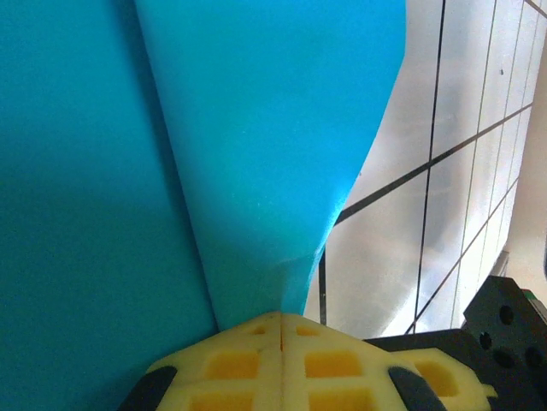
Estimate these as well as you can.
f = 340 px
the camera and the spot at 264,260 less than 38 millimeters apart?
no
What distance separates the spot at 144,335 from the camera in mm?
67 millimeters
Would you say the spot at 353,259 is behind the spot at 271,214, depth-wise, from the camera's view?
yes
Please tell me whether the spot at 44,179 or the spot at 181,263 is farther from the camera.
the spot at 181,263
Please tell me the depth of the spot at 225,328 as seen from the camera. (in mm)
83 millimeters
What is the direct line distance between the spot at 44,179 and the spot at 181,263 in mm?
31 millimeters
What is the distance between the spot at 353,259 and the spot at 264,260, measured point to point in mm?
58 millimeters
